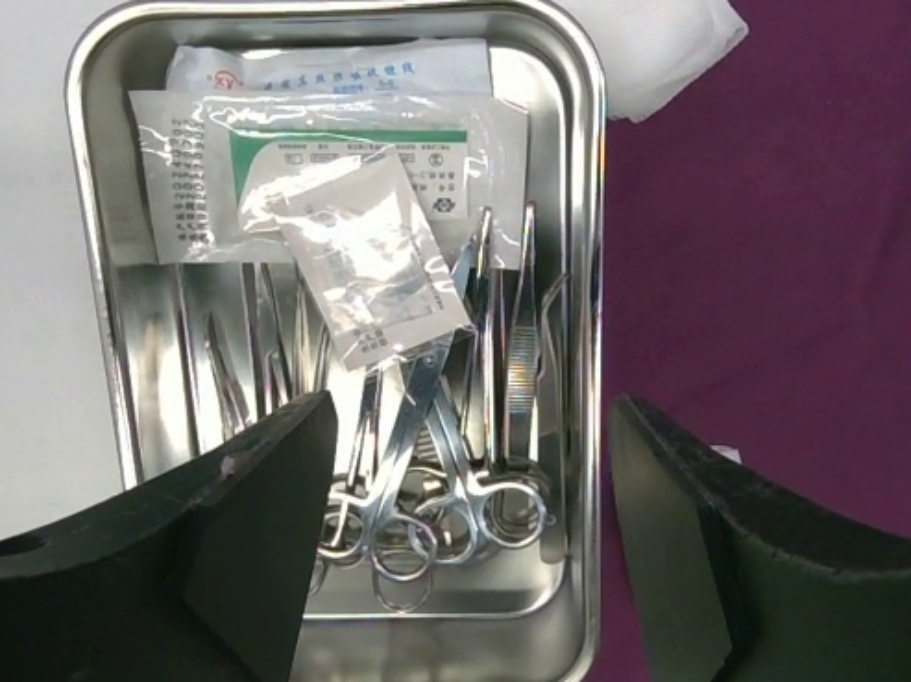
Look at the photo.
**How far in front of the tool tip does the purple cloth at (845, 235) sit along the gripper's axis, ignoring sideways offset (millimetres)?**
110

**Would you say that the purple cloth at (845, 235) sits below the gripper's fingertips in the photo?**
No.

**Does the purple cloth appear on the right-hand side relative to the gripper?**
Yes.

